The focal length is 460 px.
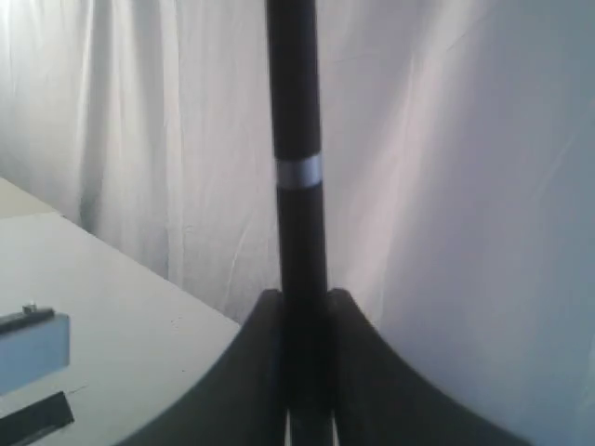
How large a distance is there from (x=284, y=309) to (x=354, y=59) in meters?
0.598

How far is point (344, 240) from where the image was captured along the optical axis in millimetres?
709

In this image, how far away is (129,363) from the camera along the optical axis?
0.653m

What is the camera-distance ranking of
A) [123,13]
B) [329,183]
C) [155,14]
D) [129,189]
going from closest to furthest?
[329,183], [155,14], [123,13], [129,189]

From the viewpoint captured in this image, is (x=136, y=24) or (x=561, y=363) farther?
(x=136, y=24)

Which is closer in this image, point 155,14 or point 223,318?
point 223,318

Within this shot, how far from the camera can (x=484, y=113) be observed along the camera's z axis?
1.737ft

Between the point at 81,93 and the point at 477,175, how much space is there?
1203 millimetres

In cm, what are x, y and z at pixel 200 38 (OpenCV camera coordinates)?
(-18.9, -32.4, 90.7)

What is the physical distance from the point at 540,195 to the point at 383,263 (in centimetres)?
23.0

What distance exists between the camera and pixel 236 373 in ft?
0.263

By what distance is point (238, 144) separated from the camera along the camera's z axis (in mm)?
872

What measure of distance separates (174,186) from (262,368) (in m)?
1.023

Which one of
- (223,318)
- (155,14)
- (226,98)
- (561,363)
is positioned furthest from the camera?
(155,14)

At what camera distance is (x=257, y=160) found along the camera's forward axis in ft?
2.746

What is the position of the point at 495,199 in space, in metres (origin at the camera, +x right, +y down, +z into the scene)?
(0.231, -0.004, 0.534)

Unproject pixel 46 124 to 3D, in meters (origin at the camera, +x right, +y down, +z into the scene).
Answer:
(-0.862, -0.272, 1.592)

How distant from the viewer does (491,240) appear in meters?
0.544

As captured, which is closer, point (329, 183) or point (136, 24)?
point (329, 183)

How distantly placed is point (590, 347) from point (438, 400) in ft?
1.732

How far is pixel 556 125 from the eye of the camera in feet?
1.578

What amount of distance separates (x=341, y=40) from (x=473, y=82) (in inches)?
8.32

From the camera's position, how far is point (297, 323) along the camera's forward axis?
0.100m
